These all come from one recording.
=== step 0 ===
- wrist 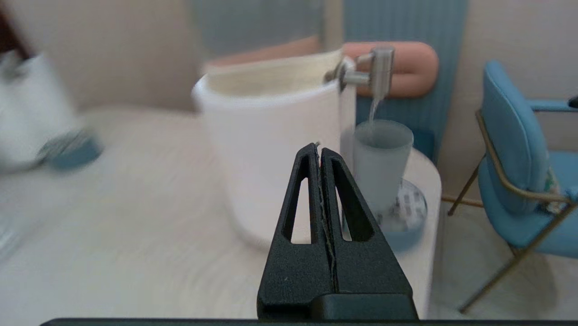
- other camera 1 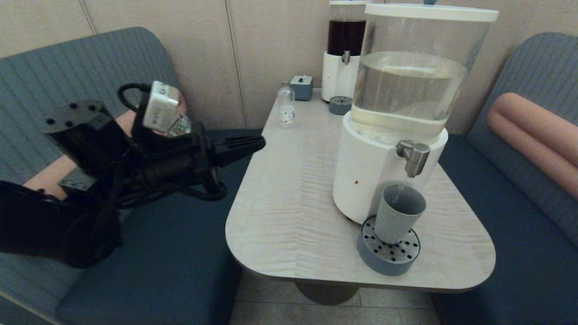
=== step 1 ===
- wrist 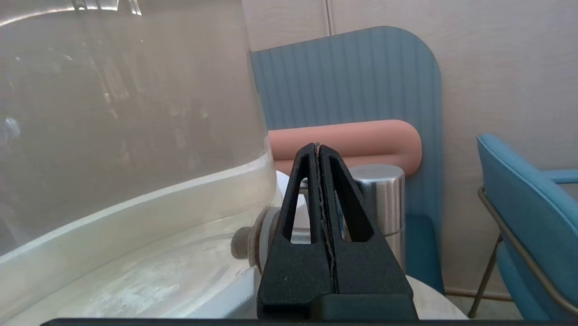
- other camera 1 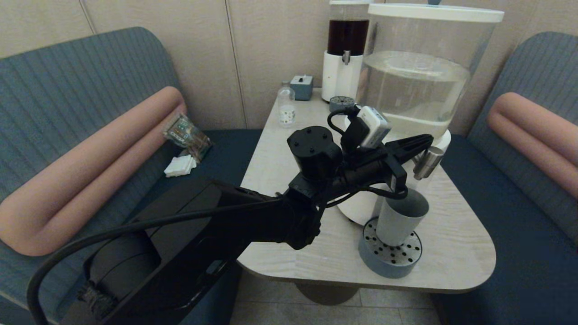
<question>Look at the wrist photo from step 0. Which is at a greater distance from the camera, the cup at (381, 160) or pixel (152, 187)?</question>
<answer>Looks like pixel (152, 187).</answer>
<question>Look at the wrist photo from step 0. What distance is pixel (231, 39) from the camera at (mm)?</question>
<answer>I'd estimate 321 mm.</answer>
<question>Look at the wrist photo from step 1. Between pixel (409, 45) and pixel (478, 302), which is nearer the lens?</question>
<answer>Pixel (409, 45) is nearer.</answer>
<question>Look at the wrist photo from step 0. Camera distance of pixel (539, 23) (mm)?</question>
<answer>Maybe 964 mm.</answer>
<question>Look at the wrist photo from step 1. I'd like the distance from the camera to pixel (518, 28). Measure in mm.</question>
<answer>That's 798 mm.</answer>
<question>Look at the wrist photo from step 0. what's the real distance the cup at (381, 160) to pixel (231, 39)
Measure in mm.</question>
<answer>The distance is about 232 mm.</answer>
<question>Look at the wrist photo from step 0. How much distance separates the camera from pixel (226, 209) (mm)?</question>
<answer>Close to 552 mm.</answer>
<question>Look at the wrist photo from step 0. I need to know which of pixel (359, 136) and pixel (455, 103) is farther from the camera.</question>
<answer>pixel (455, 103)</answer>
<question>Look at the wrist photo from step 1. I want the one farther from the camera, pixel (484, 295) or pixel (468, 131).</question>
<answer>I think pixel (484, 295).</answer>
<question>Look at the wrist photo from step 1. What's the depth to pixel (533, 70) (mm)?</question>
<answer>I'd estimate 827 mm.</answer>
